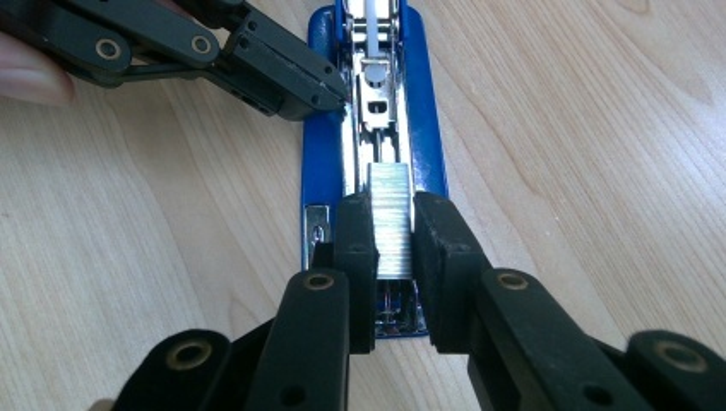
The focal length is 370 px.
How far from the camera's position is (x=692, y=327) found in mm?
149

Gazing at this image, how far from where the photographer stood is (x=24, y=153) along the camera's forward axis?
149 mm

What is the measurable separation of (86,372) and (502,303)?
15.3 cm

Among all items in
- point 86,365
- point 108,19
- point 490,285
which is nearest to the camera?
point 490,285

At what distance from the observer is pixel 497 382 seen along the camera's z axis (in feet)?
0.204

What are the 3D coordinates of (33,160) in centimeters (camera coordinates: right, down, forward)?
(-13.2, -1.8, 14.8)

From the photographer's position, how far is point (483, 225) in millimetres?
152

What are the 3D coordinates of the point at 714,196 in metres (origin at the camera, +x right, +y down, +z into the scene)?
(0.151, -0.004, 0.159)

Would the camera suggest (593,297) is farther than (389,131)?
Yes

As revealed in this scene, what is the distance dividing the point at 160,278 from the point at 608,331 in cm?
17.8

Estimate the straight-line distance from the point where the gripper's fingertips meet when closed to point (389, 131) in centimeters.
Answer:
3.3

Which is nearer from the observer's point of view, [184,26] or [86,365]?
[184,26]

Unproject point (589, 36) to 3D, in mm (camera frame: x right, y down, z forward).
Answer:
(104, -77, 169)

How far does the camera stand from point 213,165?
0.151 m

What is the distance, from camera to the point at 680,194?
0.158m

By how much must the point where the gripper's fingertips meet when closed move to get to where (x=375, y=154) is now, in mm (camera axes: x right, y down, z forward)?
(-4, -23, 10)

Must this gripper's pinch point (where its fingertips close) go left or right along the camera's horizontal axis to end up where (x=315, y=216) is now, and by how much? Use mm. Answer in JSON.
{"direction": "left", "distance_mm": 25}

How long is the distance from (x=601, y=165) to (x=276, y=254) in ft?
0.465

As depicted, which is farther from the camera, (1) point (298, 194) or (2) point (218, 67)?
(1) point (298, 194)

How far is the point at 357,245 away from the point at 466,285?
0.89 inches

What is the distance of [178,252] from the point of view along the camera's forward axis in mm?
145

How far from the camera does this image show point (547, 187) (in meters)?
0.156

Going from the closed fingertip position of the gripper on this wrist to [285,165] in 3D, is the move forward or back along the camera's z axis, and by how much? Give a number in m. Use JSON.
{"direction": "forward", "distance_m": 0.040}

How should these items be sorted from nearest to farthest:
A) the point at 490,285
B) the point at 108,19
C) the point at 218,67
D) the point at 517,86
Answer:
the point at 490,285 → the point at 108,19 → the point at 218,67 → the point at 517,86

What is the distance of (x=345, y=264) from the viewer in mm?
70

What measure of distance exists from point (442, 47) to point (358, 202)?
10.9cm

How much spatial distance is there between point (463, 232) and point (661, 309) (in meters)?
0.129
